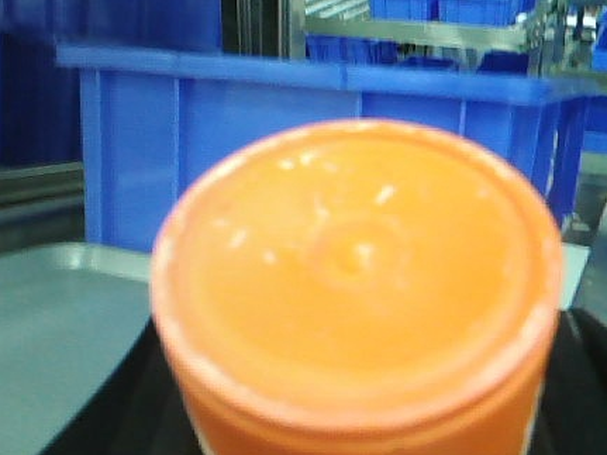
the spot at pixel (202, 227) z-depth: 86 mm
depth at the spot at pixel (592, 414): 84 mm
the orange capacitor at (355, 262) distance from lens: 80 mm
